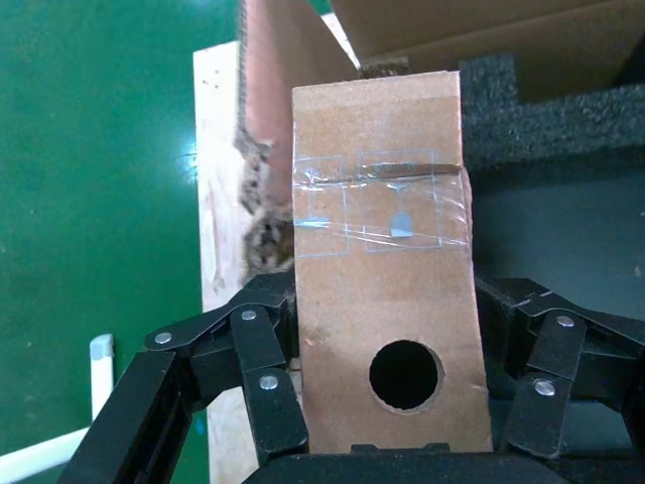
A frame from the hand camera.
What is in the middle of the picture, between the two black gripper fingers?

It is a brown cardboard piece with a round hole near its lower end.

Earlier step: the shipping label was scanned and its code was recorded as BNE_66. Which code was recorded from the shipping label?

The recorded code was BNE_66.

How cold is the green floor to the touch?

I can't tell, because a photo doesn't show the floor's temperature.

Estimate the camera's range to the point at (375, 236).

Maybe 13.5 centimeters.

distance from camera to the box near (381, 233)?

It's 13.5 centimeters away.

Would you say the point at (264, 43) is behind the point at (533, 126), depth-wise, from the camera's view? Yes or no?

no

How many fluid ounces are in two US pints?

32 US fluid ounces

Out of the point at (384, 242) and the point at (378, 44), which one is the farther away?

The point at (378, 44), I'd say.

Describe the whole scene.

A black two-fingered gripper is around a brown cardboard piece with a round hole and clear tape across it. Behind it are more cardboard and a dark foam-lined area on the right. On the left is a shiny green floor with white tube-like pieces at the bottom.

